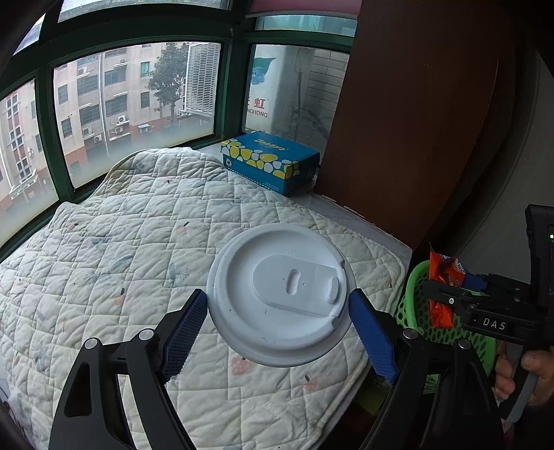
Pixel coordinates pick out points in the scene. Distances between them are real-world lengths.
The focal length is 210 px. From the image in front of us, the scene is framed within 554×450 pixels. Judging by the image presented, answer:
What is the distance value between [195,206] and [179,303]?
0.751ft

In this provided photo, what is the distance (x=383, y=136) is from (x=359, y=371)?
1.373 feet

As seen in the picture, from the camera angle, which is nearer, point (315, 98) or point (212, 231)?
point (212, 231)

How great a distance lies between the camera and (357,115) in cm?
37.0

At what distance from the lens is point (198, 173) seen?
522 millimetres

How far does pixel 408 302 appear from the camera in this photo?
25.8 centimetres

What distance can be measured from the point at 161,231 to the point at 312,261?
1.123 feet

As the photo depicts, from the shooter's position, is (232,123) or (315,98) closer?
(232,123)

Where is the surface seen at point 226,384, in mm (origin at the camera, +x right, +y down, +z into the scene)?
(-60, 180, 207)

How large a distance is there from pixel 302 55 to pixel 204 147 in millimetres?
659

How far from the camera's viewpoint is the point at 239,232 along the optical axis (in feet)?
1.300

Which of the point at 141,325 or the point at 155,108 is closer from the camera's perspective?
the point at 141,325

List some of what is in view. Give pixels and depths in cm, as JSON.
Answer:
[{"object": "white cup lid", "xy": [280, 294], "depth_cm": 11.3}]

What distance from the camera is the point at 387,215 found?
0.442 metres

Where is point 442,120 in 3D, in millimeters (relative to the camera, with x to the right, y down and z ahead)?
(308, -212, 261)

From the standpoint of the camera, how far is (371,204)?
45.6cm

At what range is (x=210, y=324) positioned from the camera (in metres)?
0.264

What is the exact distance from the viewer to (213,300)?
11.2cm
